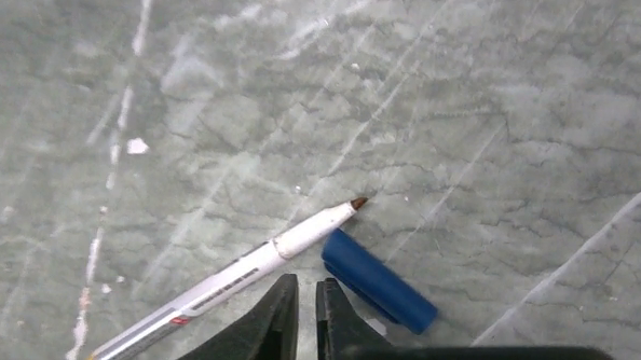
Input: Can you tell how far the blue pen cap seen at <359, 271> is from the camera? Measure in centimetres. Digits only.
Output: 15.1
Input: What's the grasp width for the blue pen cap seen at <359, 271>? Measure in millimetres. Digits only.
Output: 13
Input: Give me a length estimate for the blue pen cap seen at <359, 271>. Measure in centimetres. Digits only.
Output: 4.2
